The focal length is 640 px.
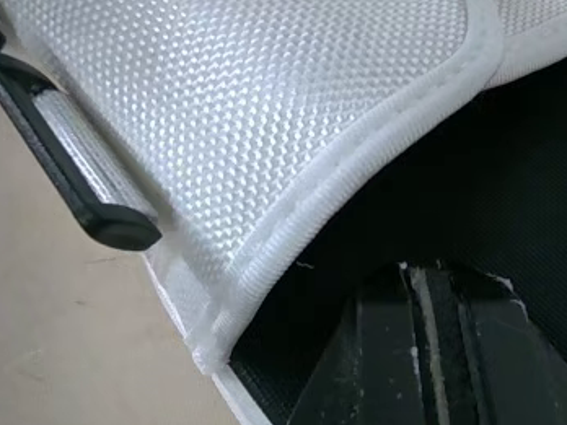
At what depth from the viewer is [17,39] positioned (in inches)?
4.12

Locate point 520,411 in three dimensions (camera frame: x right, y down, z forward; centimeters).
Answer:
(2.3, 1.9, 5.8)

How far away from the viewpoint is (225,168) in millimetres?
89

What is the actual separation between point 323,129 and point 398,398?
3.9 centimetres

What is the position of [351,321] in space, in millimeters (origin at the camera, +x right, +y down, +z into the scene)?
(8, 13, 75)

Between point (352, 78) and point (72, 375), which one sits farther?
point (72, 375)

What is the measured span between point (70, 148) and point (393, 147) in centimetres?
4.4

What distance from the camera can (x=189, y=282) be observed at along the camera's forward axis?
0.302ft

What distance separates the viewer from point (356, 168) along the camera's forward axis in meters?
0.084

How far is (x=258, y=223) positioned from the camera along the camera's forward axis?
8.6cm

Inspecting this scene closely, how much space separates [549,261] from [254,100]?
5.2cm

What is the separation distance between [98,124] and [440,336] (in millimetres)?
59

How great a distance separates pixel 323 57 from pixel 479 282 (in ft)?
0.125

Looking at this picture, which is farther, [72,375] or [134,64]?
[72,375]

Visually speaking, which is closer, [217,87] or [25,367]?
[217,87]

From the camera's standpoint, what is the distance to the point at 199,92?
0.093 m

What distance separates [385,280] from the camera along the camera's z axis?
82 millimetres

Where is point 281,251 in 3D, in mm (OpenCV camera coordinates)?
(0, 5, 84)

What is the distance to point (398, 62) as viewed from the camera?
91mm

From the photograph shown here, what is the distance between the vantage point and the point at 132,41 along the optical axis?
0.097 meters
